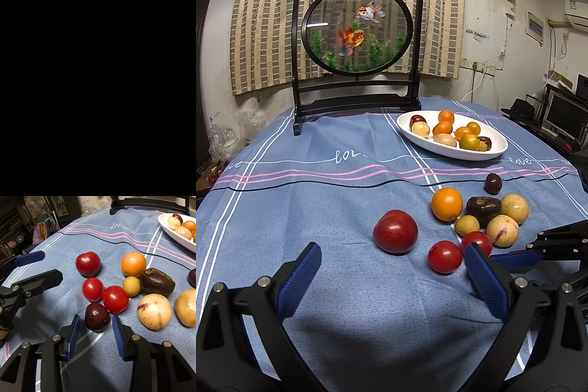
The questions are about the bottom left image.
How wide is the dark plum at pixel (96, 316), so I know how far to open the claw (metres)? 0.028
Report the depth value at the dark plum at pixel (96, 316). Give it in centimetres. 10.9
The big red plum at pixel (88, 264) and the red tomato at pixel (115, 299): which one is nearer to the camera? red tomato
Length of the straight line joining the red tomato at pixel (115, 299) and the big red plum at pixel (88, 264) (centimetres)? 7.5
